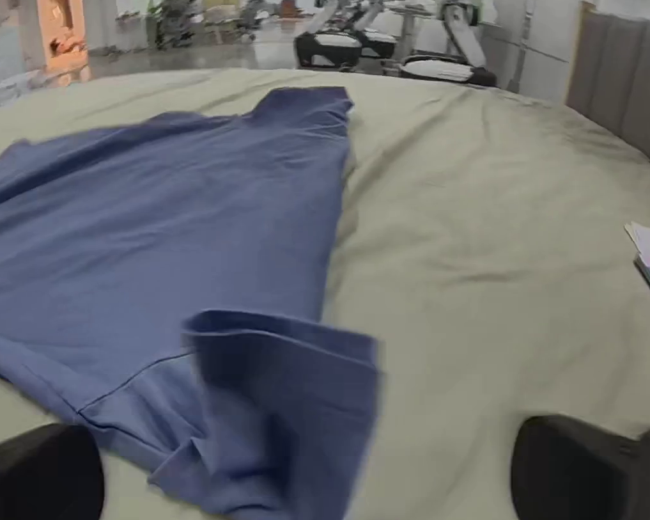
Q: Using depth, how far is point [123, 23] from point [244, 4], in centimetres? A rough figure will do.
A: ~250 cm
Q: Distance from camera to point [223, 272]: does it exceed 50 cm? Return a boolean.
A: false
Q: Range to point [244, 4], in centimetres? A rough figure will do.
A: 620 cm.
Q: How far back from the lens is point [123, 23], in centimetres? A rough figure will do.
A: I'd estimate 537 cm.
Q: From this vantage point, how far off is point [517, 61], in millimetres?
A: Point [517, 61] sits about 2788 mm away.
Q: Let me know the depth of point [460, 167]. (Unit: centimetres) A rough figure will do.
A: Depth: 40 cm.
